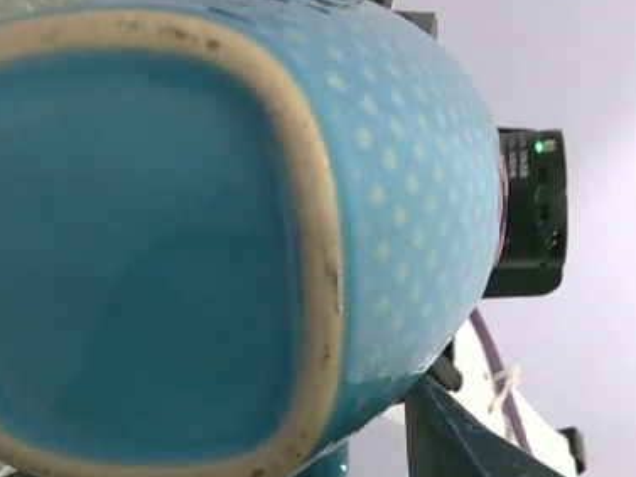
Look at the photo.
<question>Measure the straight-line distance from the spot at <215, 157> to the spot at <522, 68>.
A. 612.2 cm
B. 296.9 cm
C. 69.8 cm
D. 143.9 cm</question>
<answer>C</answer>
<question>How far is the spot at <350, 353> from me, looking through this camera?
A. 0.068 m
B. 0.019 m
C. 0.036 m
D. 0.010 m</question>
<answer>A</answer>
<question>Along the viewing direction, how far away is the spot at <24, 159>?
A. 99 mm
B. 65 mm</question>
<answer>B</answer>
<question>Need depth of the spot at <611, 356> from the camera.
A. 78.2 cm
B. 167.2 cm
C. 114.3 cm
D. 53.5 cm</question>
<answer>A</answer>
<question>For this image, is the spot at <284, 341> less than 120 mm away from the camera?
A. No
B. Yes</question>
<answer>B</answer>
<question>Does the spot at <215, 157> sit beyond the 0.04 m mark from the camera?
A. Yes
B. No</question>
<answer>A</answer>
